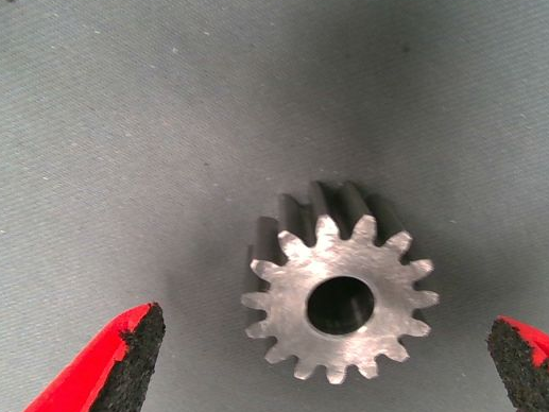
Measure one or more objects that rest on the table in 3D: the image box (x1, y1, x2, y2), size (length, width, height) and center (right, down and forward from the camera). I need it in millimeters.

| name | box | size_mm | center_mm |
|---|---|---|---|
| silver metal gear | [242, 183, 439, 384] | [39, 38, 24] | [13, 16, 96] |

